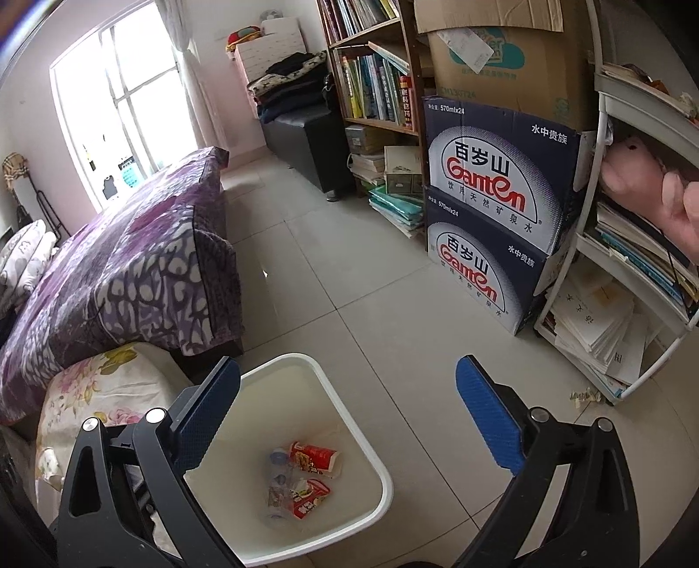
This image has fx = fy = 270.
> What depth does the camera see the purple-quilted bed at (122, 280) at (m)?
0.408m.
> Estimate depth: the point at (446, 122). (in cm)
46.6cm.
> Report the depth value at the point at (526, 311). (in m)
0.486m.
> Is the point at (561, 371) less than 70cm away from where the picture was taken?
Yes.
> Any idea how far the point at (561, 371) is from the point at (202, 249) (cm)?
82.5cm.
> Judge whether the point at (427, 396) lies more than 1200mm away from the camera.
No.
